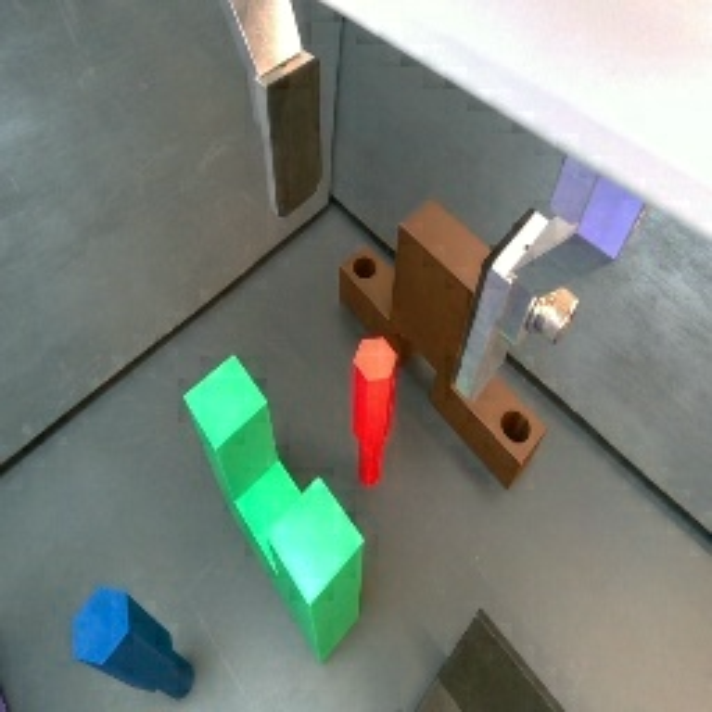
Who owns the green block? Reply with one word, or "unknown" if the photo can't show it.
Unknown
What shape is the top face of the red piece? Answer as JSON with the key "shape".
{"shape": "hexagon"}
how far away is point (296, 560) from the camera in this shot
(Unit: millimeters)
179
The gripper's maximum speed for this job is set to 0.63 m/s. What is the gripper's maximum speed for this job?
The gripper's maximum speed is set to 0.63 m/s.
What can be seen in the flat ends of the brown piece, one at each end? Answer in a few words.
Round dark holes
What's the z-distance of the red peg near (371, 413) from the camera in millimeters?
237
